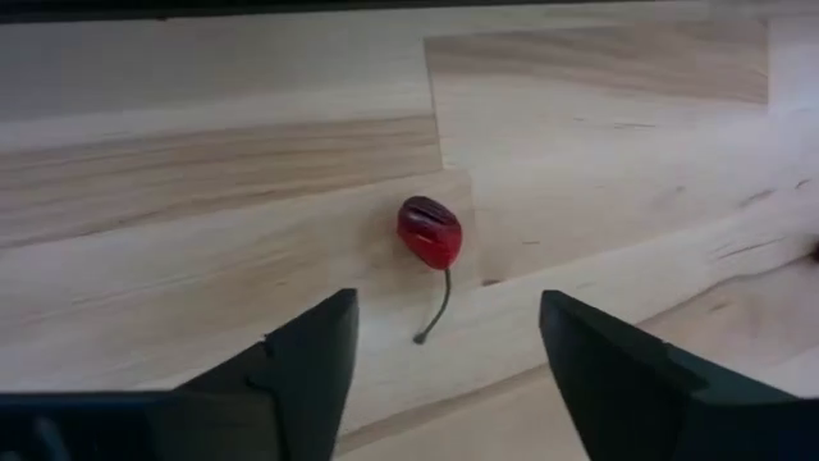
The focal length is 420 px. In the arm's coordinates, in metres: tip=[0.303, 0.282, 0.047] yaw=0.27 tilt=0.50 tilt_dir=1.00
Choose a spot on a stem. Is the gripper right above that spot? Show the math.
Stem: pixel (419, 338)
Going straight down, the gripper lands at: (404, 288)
Error right in the picture ≈ 0.006 m
Error up in the picture ≈ -0.018 m
Picture right, in the arm's axes = (cos(yaw), sin(yaw)) = (cos(0.27), sin(0.27)) = (0.964, 0.267)
Picture up, in the arm's axes = (-sin(yaw), cos(yaw)) = (-0.267, 0.964)
Move = error right × picture right + error up × picture up = 0.006 × (0.964, 0.267) + (-0.018) × (-0.267, 0.964) = (0.011, -0.016) m
Goal = tip + move = (0.303, 0.282) + (0.011, -0.016) = (0.314, 0.266) m
Length of the move = √(0.011² + (-0.016)²) = 0.019 m
Lined up (within 0.02 m)? 0.019 < 0.02, so yes
